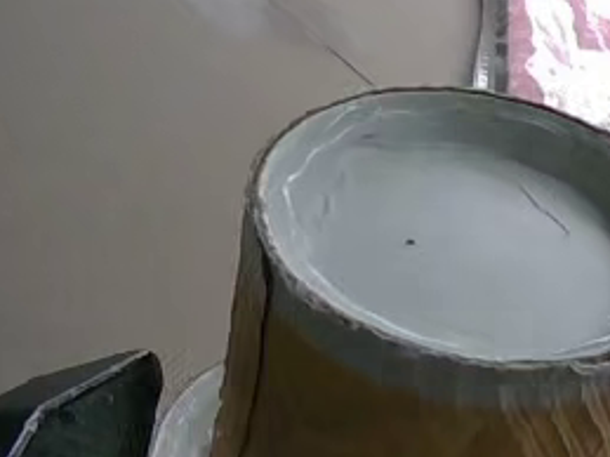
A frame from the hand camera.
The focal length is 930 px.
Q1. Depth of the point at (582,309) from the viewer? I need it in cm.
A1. approximately 9.6 cm

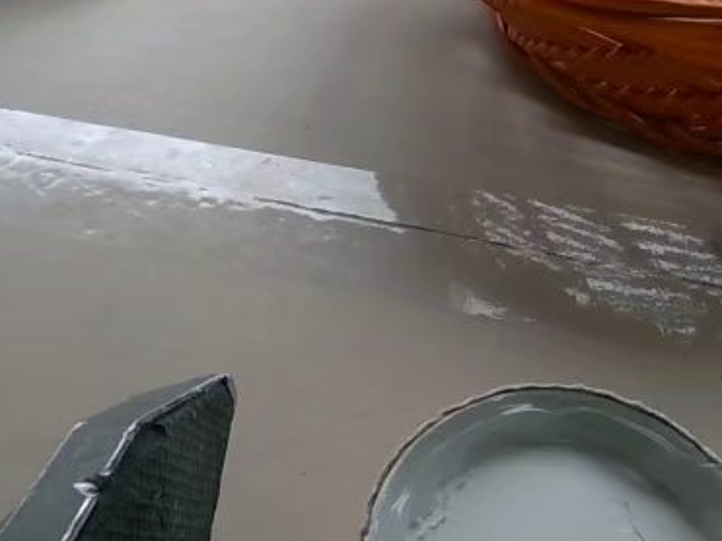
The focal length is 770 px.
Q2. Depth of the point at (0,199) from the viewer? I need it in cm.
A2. approximately 24.2 cm

